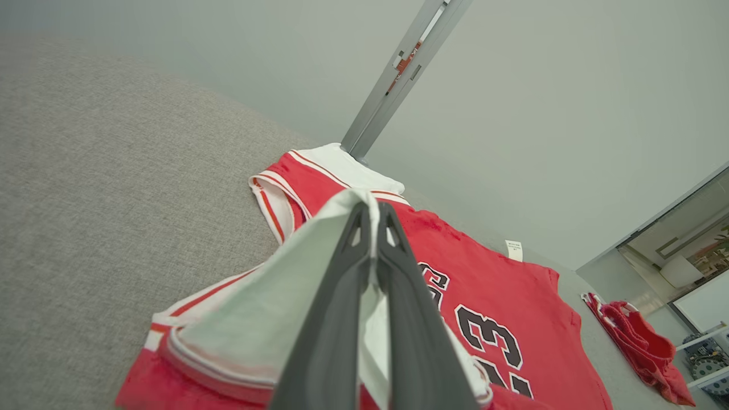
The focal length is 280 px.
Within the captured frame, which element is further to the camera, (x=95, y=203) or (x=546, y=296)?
(x=546, y=296)

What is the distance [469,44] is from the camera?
0.585m

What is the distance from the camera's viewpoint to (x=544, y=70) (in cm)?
62.0

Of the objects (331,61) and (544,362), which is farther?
(331,61)

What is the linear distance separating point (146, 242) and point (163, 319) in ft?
0.168

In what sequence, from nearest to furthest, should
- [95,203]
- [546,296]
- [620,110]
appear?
[95,203]
[546,296]
[620,110]

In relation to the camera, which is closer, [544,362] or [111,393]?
[111,393]

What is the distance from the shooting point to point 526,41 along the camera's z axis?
585mm

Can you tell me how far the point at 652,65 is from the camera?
615mm

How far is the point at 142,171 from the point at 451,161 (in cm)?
68.5

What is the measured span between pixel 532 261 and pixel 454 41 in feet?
1.538

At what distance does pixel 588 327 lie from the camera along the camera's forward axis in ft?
1.333

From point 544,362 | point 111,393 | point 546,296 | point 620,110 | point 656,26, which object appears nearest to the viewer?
point 111,393

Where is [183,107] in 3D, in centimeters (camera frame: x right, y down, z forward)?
(-18.2, -8.9, 27.6)

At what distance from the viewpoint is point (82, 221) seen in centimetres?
15.0

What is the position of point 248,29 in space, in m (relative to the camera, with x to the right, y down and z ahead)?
(-0.235, -0.340, 0.556)

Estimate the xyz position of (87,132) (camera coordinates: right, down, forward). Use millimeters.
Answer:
(-203, -46, 195)

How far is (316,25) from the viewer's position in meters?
0.558

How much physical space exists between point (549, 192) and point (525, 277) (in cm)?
56.1

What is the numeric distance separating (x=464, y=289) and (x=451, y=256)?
0.148 feet

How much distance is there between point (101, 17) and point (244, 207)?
651 millimetres

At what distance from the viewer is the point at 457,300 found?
268 millimetres

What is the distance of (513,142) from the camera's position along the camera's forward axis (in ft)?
2.363
